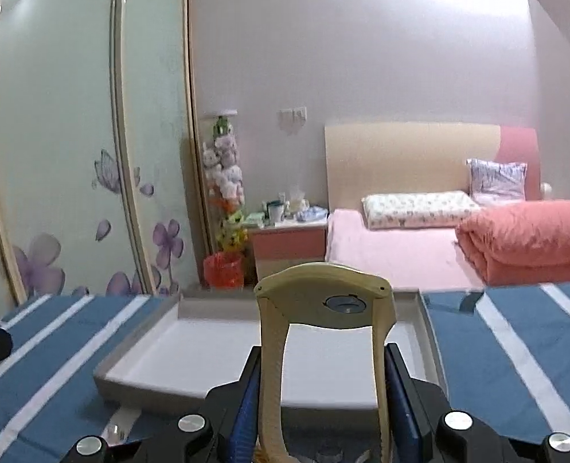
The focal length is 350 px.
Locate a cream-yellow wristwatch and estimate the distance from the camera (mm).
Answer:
(326,353), 354 mm

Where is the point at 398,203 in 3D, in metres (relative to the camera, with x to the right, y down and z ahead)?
(0.641, -0.167, 1.939)

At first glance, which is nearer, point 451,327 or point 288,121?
point 451,327

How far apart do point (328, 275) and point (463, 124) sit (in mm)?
2309

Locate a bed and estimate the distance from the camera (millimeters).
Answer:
[441,244], 1516 millimeters

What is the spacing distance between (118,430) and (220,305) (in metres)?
0.23

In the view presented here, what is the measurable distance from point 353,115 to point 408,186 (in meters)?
0.57

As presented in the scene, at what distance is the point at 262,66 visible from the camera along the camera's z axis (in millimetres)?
2177

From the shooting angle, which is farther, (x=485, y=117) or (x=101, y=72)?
(x=485, y=117)

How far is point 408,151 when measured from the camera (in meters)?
2.10

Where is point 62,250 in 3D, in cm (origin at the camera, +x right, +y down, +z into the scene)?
(-84.0, 4.9, 113.8)

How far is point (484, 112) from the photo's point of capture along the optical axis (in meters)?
2.00

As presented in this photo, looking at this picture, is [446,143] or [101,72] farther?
[446,143]

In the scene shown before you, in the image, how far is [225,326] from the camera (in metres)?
0.43

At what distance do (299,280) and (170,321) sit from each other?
37.9cm

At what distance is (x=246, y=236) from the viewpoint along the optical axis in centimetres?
219.9

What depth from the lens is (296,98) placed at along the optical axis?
2200 mm

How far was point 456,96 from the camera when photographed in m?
2.02

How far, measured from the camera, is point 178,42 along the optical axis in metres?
2.05
